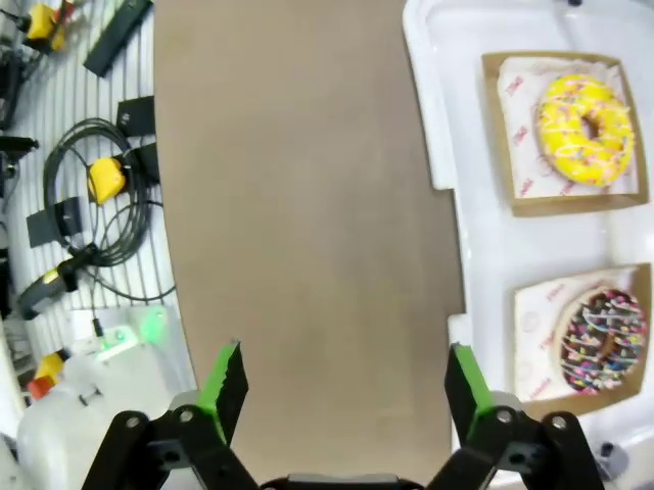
Which has the larger distance to the camera, the spot at (271, 336) or the spot at (571, 352)? The spot at (271, 336).
For this image, determine the depth of the yellow donut near (585, 127). Report lengths in cm. About 23.4 centimeters.
depth of the spot at (411, 369)
Report lengths in cm. About 30.8 centimeters.
Can you tell how much farther the camera is from the spot at (120, 60) than from the spot at (405, 55), in cm? About 19.6 centimeters.
depth of the spot at (627, 346)
Report lengths in cm. About 23.4 centimeters.
